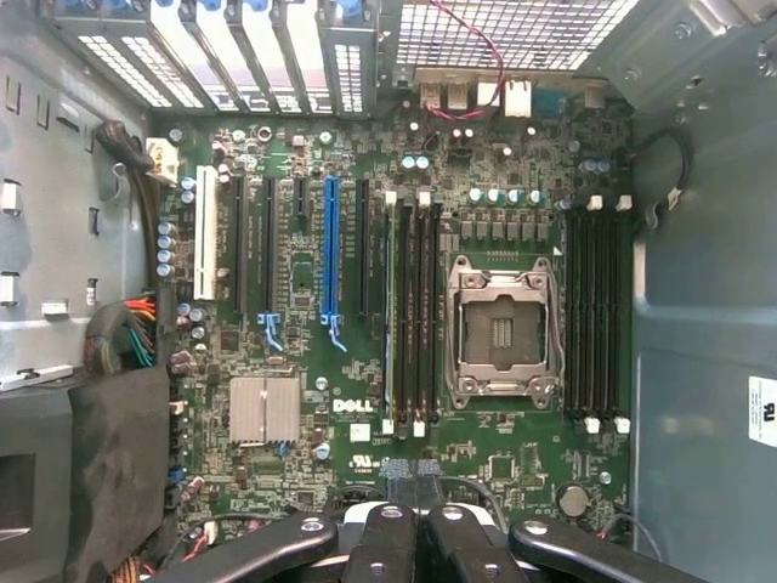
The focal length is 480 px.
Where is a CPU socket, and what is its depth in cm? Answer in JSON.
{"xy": [503, 315], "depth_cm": 32.7}
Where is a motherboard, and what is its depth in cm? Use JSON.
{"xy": [384, 278], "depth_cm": 32.6}
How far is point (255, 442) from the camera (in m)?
0.317
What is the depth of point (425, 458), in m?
0.325
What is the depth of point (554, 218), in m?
0.332
